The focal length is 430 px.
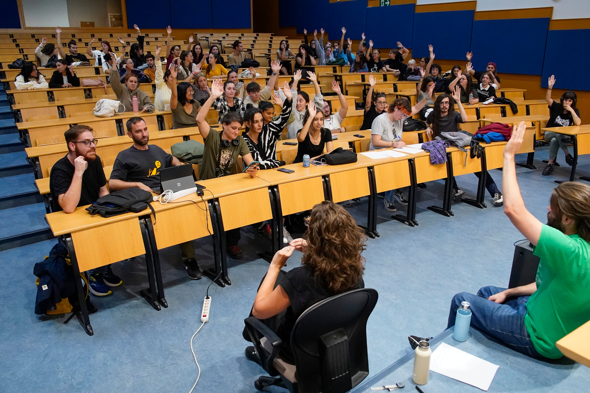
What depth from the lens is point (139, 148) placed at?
3.72 metres

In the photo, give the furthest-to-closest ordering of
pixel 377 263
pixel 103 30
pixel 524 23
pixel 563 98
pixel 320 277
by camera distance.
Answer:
1. pixel 103 30
2. pixel 524 23
3. pixel 563 98
4. pixel 377 263
5. pixel 320 277

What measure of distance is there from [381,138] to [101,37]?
11426 millimetres

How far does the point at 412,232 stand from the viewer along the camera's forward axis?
15.1ft

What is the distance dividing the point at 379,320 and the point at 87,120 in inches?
162

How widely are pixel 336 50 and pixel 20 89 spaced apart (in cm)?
768

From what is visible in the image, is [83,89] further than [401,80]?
No

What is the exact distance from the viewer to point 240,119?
3.97 metres

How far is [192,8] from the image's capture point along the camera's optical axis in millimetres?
15359

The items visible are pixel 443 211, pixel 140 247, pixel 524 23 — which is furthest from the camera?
pixel 524 23

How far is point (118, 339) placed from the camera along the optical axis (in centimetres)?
291

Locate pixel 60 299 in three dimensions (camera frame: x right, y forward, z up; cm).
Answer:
(-164, 299, -72)

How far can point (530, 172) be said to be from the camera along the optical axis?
21.9ft

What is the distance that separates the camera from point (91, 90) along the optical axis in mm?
6851

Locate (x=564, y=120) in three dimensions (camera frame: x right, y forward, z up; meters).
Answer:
(4.28, 6.91, 1.20)

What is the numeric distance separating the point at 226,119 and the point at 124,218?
1380mm

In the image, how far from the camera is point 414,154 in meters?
4.79

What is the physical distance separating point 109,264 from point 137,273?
2.22 feet

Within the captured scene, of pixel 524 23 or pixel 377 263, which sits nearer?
pixel 377 263

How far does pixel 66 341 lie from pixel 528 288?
9.42ft

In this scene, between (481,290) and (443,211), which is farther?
(443,211)

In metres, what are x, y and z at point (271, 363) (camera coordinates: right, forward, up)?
(-0.11, 2.00, -0.78)

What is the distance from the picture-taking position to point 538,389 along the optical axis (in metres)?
1.86
